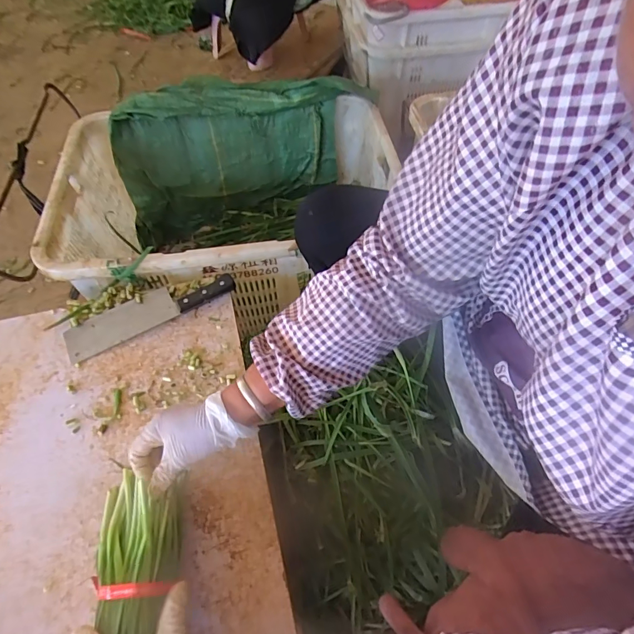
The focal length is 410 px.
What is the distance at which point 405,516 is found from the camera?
0.546 metres

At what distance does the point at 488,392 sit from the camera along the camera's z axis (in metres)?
0.480

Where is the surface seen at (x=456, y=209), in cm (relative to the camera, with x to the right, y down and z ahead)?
(10.8, -8.4, 31.6)

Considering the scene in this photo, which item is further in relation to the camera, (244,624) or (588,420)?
(244,624)

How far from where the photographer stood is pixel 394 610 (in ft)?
1.270

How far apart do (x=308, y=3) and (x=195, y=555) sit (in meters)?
1.474

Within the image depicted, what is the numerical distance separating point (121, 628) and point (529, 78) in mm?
524

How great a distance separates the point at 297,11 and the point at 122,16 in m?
0.799

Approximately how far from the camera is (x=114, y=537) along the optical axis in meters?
0.418

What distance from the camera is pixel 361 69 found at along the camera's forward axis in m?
1.254

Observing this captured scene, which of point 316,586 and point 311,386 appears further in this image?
point 316,586

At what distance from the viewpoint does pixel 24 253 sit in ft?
3.781

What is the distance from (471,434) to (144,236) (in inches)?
37.63

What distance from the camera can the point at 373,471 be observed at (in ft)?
1.815

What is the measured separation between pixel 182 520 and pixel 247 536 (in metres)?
0.083

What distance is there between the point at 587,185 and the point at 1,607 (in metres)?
0.676

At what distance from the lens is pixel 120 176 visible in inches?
37.38

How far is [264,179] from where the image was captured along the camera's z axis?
1.034 m

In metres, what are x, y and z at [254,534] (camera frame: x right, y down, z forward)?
(-0.074, 0.261, 0.488)

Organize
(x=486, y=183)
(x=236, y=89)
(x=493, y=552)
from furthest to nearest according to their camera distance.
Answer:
(x=236, y=89) → (x=493, y=552) → (x=486, y=183)

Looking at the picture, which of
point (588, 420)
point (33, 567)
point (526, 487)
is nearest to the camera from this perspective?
point (588, 420)

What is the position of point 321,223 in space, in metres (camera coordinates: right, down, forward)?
(0.006, -0.127, 0.553)
